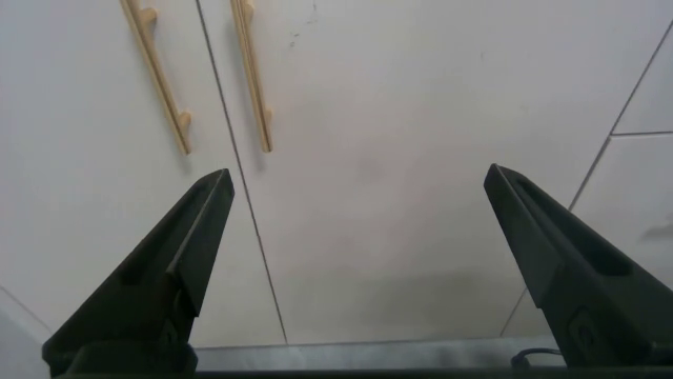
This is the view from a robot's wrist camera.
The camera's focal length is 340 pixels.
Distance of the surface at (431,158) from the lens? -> 34.0 centimetres
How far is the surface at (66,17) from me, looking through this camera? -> 24.8 centimetres
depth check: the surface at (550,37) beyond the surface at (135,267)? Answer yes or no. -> yes
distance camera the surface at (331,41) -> 26.4 centimetres
